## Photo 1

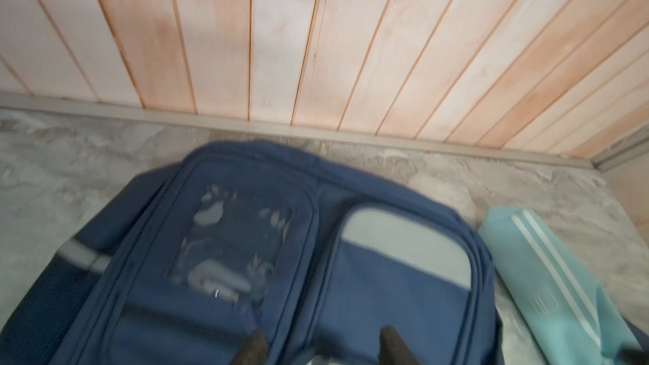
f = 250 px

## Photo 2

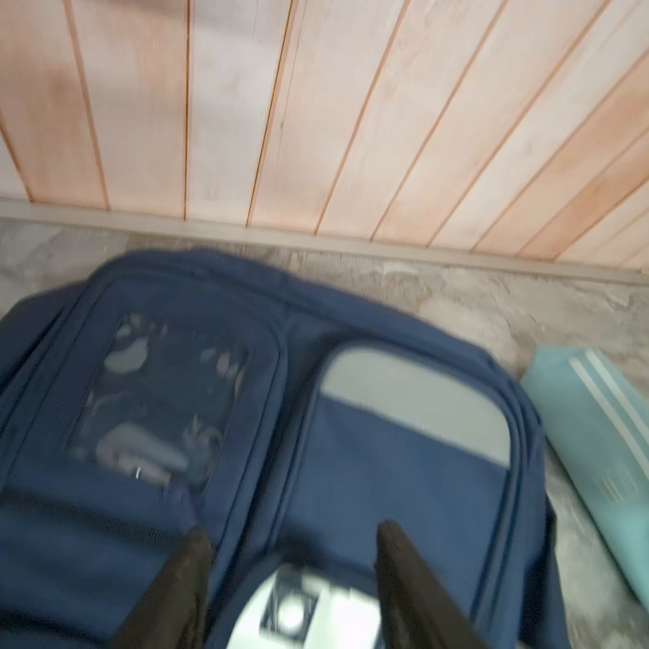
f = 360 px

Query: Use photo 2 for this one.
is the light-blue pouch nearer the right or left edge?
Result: right
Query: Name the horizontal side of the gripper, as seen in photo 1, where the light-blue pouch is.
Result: right
